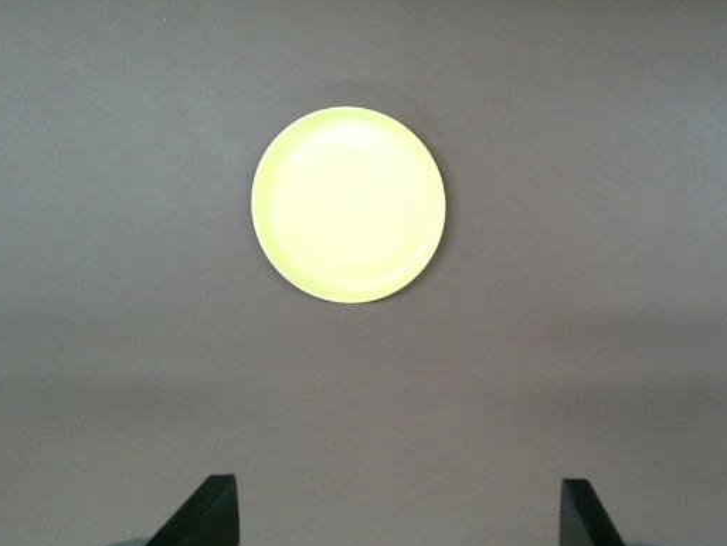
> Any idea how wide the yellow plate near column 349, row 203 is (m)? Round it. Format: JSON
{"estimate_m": 0.19}
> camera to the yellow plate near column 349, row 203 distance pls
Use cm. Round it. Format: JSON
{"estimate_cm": 53}
